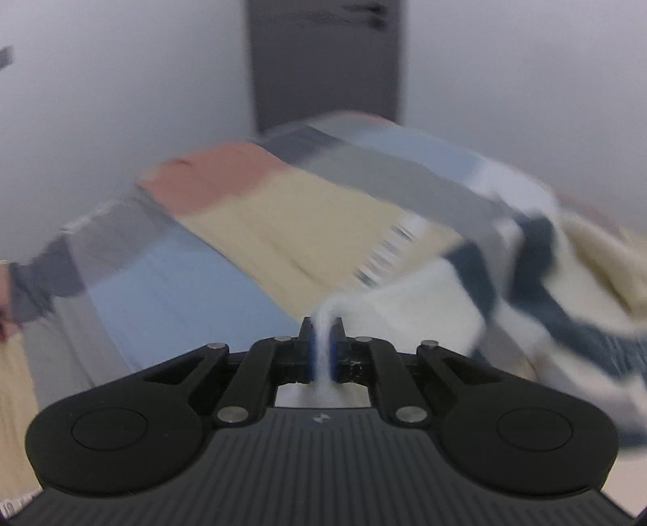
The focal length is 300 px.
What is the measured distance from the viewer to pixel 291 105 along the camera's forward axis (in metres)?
1.490

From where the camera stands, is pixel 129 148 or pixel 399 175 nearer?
pixel 399 175

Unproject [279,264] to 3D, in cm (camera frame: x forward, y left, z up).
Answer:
(34.3, 4.9, -1.1)

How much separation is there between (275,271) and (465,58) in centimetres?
104.4

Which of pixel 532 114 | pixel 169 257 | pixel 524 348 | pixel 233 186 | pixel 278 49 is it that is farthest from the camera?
pixel 278 49

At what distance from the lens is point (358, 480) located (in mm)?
42

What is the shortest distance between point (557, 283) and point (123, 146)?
1663mm

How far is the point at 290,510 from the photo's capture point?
0.115 feet

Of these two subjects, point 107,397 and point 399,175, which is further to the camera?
point 399,175

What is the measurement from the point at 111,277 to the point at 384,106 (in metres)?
1.201

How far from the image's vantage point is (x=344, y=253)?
0.360 metres

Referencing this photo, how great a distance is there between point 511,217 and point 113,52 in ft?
5.314

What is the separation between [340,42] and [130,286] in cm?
129.7

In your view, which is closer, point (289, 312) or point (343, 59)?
point (289, 312)

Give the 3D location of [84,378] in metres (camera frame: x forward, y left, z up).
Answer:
(0.217, 0.243, -0.126)

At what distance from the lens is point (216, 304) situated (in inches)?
11.70

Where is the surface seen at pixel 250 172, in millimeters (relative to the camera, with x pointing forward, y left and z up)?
(484, 122, 137)

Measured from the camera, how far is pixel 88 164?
1088mm

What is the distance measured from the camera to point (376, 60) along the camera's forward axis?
1.063 metres

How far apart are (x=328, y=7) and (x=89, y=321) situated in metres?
1.433

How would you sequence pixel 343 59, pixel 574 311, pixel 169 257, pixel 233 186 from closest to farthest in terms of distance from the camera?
1. pixel 574 311
2. pixel 169 257
3. pixel 233 186
4. pixel 343 59

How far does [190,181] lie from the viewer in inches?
17.31

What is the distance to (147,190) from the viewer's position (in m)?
0.418
